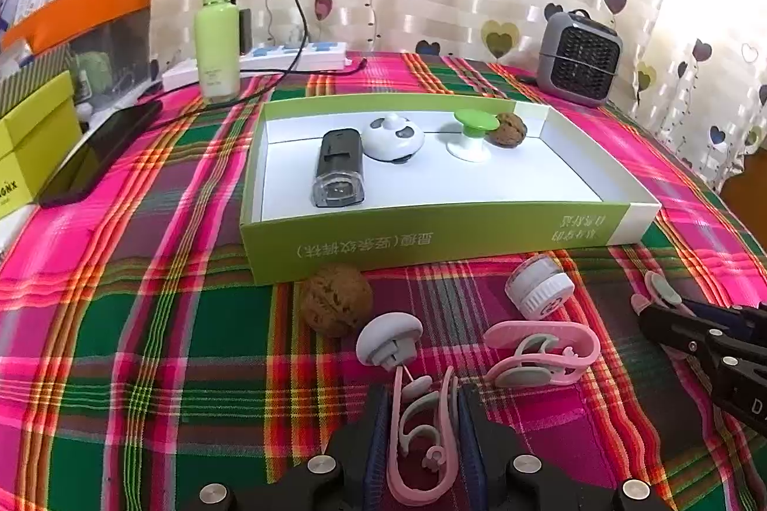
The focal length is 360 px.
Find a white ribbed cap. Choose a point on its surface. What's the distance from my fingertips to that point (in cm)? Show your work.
Where the fingertips would meet: at (421, 397), depth ~ 13.1 cm
White ribbed cap: at (540, 289), depth ~ 14.4 cm
Ahead = object depth - fingertip depth = 14.4 - 13.1 = 1.3 cm
Right of the fingertips ~ 4.9 cm
Down from the fingertips ~ -4.1 cm
Total distance = sqrt(ahead**2 + right**2 + down**2) = sqrt(1.3**2 + 4.9**2 + (-4.1)**2) = 6.5 cm
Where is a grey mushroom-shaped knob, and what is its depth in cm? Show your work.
Position in the image: (389, 340)
Edge pixels: (360, 332), (416, 347)
Size in the image = sqrt((416 - 360)**2 + (347 - 332)**2) = 58 px
Physical size ~ 2.1 cm
Depth = focal length * physical size / size in the image = 360 * 2.1 / 58 = 13.0 cm
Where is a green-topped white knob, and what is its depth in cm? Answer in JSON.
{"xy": [472, 135], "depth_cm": 23.3}
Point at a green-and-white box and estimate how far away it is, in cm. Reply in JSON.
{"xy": [440, 240], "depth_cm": 16.1}
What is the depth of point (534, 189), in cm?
23.5
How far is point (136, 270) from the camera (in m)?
0.15
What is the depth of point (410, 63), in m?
0.43
